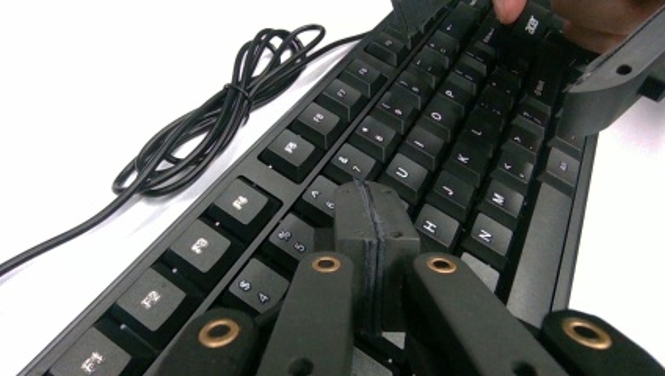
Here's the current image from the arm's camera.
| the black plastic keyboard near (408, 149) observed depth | 14.0 centimetres |
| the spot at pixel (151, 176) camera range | 13.1 centimetres |
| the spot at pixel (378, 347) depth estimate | 9.8 centimetres |
